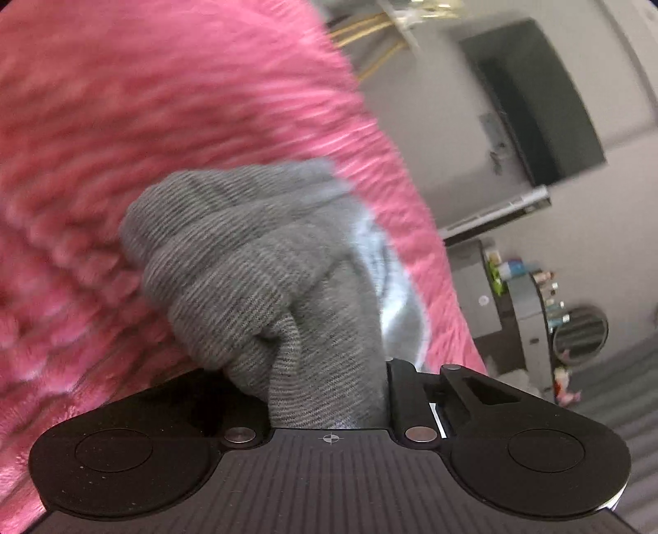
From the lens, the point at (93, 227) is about 0.09m away.
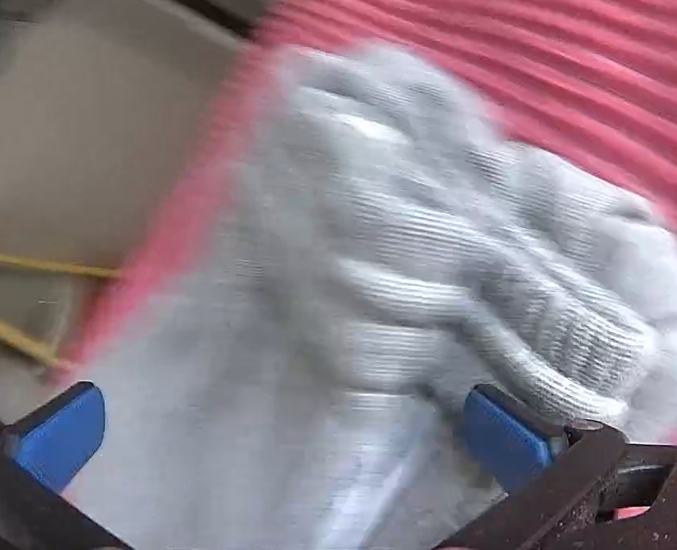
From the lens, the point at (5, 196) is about 1.91m away.
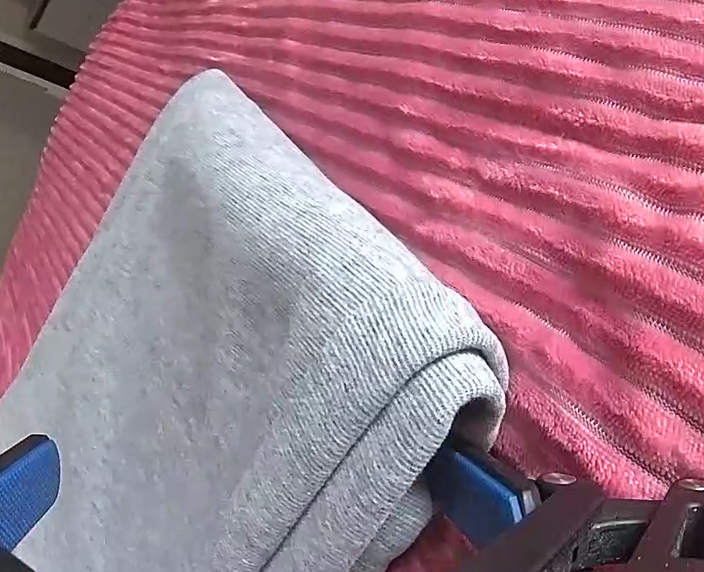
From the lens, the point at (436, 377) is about 0.12m away.
